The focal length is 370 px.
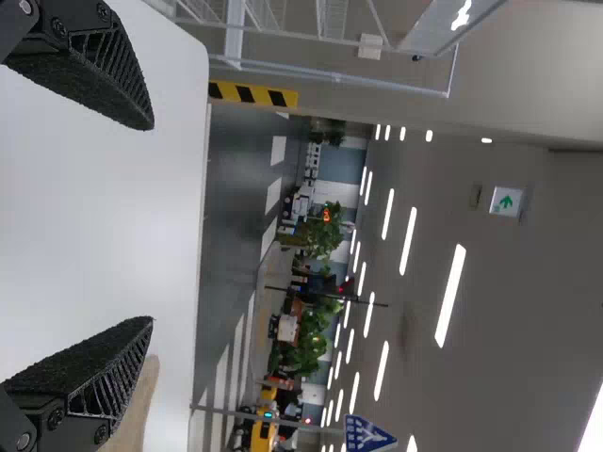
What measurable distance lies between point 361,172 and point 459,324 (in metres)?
10.57

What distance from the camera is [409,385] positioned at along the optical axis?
5570 millimetres

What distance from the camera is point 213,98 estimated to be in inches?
85.79

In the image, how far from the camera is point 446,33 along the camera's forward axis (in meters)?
1.34

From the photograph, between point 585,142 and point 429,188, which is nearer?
point 585,142

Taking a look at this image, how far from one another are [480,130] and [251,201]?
373.1 cm

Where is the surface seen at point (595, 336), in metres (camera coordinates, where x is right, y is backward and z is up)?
(1.742, -2.163, -0.676)

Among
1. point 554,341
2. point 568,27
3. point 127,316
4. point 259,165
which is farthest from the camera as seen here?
point 259,165

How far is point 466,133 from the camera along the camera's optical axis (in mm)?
2515

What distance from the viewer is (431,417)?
4.50 metres

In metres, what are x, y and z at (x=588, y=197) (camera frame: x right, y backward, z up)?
(1.851, -2.357, 0.162)

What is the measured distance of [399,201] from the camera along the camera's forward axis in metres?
7.98

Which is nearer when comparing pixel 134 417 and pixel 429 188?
pixel 134 417

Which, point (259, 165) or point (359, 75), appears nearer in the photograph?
point (359, 75)

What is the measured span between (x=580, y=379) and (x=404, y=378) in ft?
13.09

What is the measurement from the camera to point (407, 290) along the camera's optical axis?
254.97 inches

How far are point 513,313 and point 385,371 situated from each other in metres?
4.65

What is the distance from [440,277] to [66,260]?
5064 millimetres

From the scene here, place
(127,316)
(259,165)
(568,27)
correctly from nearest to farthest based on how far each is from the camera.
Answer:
(127,316) → (568,27) → (259,165)

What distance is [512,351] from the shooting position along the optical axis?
9.814ft

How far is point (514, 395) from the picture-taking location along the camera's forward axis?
2.88 meters

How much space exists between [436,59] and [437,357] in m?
3.79

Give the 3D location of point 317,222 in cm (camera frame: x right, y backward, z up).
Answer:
(45.0, -1034.7, -0.9)
